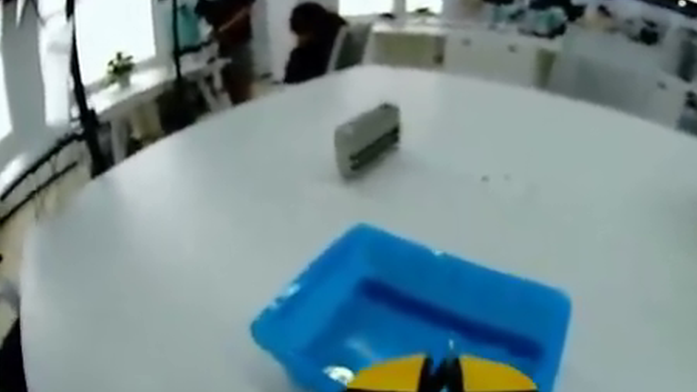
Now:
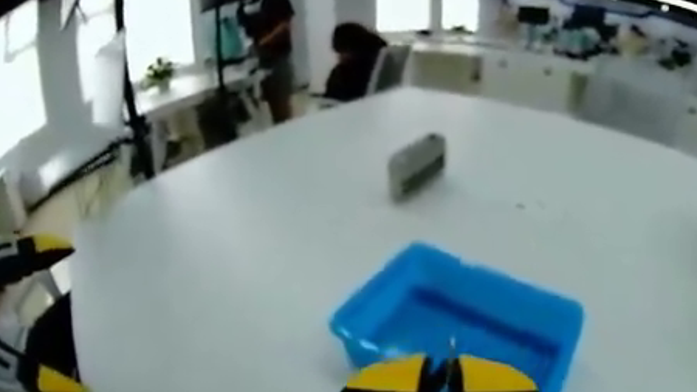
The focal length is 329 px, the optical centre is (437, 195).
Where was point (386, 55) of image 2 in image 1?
[346, 33]
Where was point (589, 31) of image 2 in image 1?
[556, 11]
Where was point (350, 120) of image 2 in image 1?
[307, 99]
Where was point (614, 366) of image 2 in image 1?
[605, 363]
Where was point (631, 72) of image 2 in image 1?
[599, 49]
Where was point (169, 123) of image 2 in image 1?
[131, 120]
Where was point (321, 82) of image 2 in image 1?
[281, 68]
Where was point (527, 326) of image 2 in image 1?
[498, 320]
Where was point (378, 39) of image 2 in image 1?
[338, 19]
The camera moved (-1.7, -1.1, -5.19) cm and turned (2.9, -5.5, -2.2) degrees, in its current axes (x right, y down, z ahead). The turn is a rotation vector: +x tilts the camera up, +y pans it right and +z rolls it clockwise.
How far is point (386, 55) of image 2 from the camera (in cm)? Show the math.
In image 1: (346, 33)
Lens distortion: too large to triangulate
Depth ≈ 158.0 cm
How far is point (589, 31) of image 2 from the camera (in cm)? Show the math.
In image 1: (556, 11)
Lens distortion: too large to triangulate
Depth ≈ 431.7 cm
